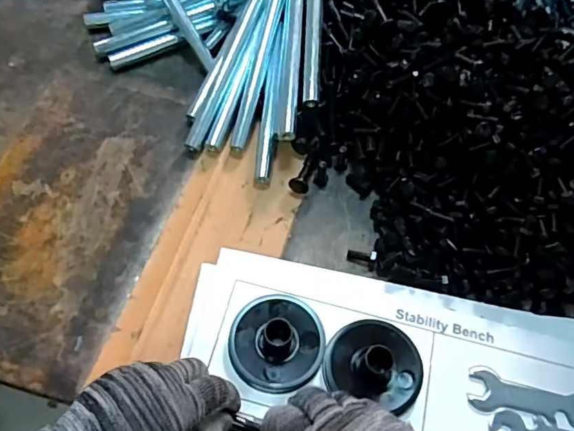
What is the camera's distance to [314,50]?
18.34 inches

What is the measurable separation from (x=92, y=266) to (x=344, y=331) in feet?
0.705

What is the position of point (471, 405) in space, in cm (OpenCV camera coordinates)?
(13.6, 14.0, 35.7)

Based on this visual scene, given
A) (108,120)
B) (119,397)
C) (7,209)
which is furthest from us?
(108,120)

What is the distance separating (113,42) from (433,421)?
0.469 m

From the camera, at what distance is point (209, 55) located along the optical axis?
1.693ft

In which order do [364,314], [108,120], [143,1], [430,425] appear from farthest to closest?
[143,1] → [108,120] → [364,314] → [430,425]

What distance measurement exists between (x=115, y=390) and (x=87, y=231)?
18.1 cm

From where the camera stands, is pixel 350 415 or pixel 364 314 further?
pixel 364 314

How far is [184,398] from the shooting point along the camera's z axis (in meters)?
0.283

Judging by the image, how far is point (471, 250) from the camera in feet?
1.320

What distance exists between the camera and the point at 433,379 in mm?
363

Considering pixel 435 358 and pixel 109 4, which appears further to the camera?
pixel 109 4

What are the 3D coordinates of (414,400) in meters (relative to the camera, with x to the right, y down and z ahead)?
(0.093, 0.135, 0.354)

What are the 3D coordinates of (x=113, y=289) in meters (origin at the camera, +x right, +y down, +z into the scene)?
(-0.142, 0.061, 0.399)

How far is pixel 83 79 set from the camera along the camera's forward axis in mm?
514

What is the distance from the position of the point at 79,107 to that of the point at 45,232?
140mm

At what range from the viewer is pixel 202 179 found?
1.499ft

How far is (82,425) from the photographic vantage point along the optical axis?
0.274m

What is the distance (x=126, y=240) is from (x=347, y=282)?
0.192 m

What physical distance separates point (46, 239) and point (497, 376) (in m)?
0.384

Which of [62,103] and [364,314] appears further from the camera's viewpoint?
[62,103]

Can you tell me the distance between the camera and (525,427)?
34.8 cm
